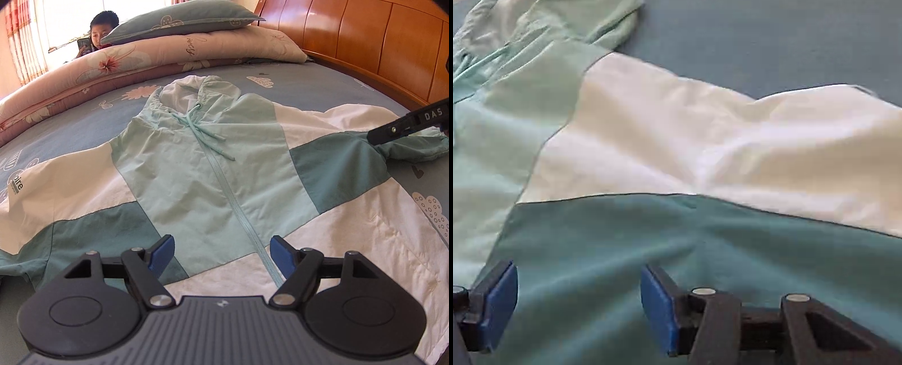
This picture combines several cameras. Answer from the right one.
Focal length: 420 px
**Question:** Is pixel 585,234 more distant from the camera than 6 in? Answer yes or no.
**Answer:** Yes.

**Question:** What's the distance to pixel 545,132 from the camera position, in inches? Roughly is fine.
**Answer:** Looks like 12 in.

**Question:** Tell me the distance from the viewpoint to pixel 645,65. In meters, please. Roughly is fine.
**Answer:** It's about 0.31 m away.

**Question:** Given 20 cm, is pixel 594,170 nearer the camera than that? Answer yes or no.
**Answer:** No.

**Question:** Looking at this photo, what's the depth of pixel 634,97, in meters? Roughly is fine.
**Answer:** 0.30 m.

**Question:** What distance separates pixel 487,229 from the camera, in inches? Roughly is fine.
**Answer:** The depth is 10 in.

